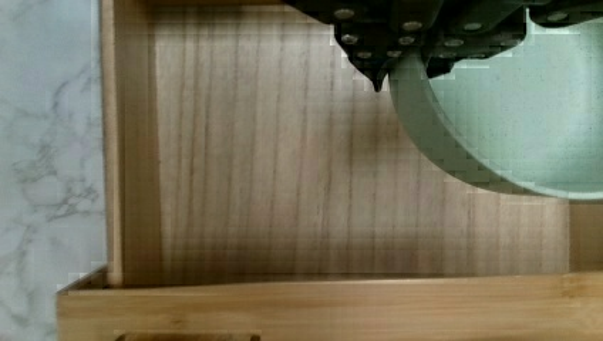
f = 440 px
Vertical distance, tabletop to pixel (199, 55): 32 millimetres.
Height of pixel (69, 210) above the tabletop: 0 millimetres.
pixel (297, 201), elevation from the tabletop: 29 millimetres.
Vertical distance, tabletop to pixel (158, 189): 35 millimetres.
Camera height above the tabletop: 386 millimetres.
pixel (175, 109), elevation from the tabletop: 32 millimetres.
